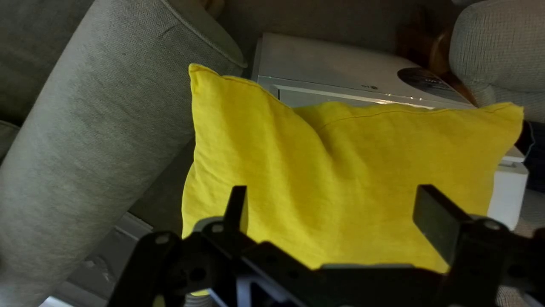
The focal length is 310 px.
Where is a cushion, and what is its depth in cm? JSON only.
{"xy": [361, 171], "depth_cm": 31.7}
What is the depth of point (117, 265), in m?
1.205
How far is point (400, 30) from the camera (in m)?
1.179
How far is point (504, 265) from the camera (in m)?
0.088
